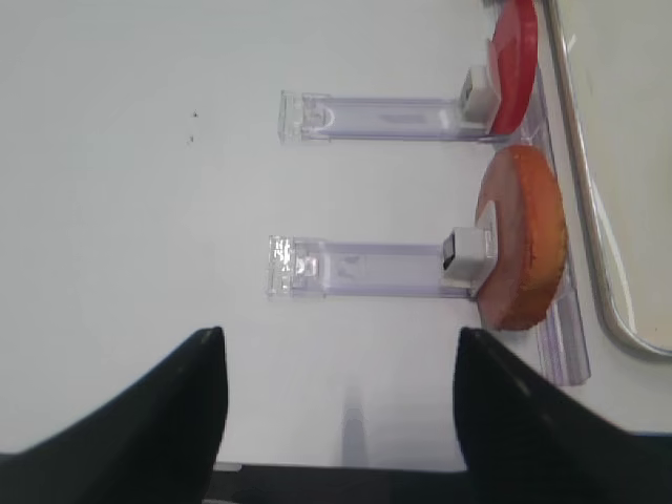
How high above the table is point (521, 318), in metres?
0.059 m.
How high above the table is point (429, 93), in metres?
0.000 m.
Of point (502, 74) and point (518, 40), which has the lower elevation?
Point (502, 74).
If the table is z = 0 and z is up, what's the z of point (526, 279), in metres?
0.085 m.
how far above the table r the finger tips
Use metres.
0.183 m.
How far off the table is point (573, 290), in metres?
0.000 m.
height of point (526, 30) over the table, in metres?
0.080 m.
